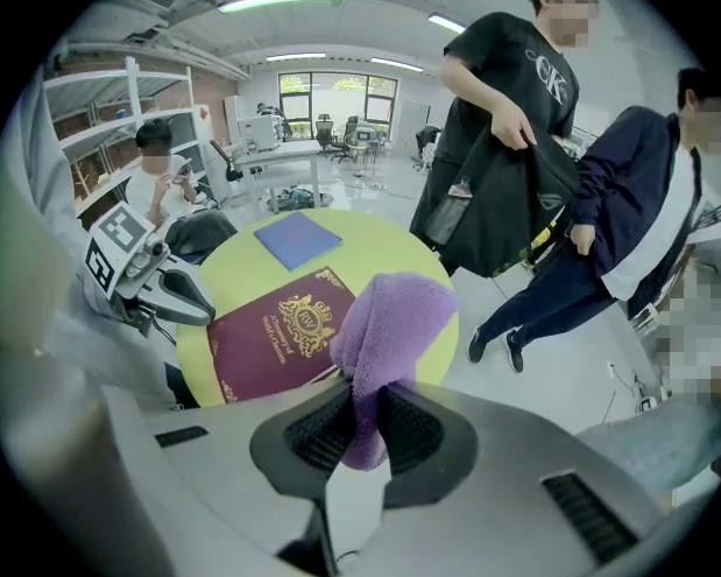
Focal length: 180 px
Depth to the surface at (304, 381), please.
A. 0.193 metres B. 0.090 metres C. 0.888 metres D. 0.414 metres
A. 0.193 metres
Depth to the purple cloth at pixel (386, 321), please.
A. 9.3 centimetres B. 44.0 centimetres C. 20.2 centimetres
A. 9.3 centimetres
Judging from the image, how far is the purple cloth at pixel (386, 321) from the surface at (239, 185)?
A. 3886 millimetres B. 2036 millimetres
A. 3886 millimetres
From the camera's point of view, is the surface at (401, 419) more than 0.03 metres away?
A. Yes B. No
A. Yes
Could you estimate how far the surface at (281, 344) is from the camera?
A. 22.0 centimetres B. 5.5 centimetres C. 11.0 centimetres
A. 22.0 centimetres
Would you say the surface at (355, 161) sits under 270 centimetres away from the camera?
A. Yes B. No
B. No
